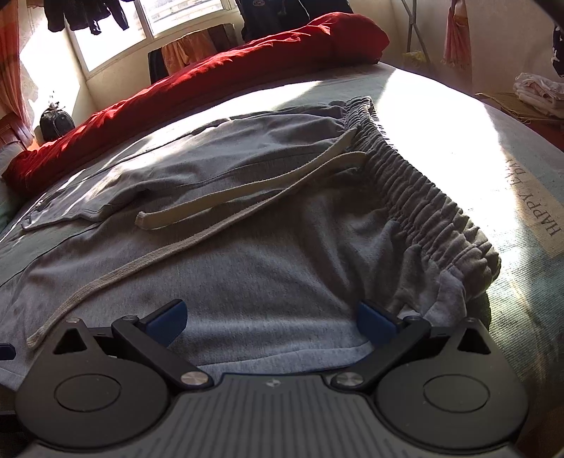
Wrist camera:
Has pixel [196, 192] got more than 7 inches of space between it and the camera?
Yes
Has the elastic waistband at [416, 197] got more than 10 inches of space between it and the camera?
No
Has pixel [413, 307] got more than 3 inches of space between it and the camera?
Yes
